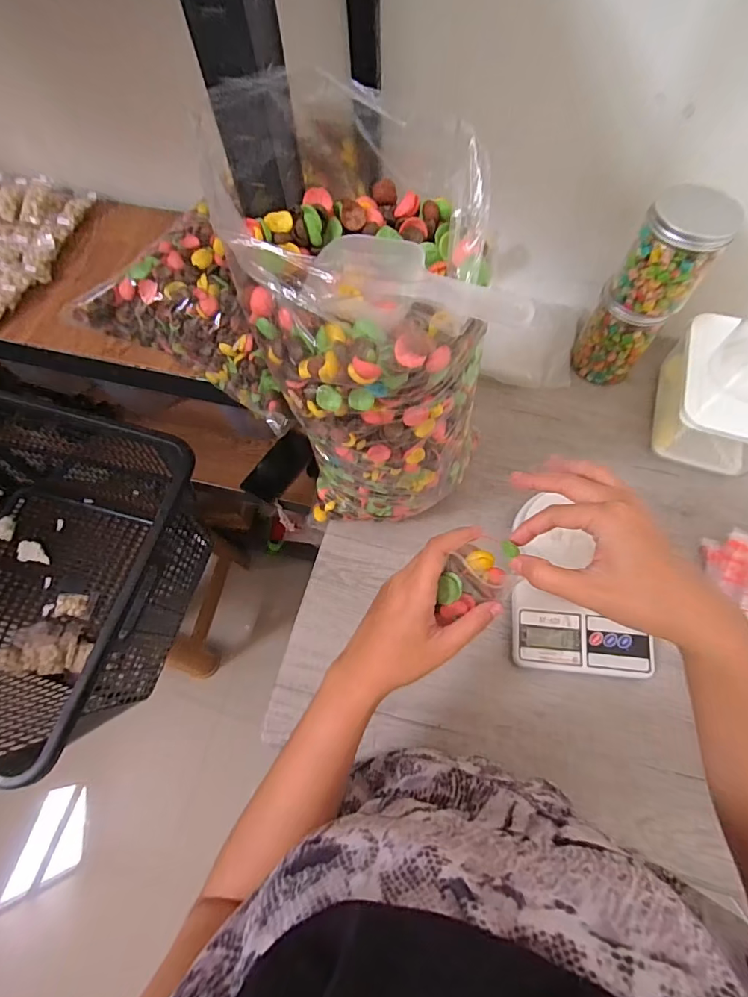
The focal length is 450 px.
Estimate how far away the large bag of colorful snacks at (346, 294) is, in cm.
41.3
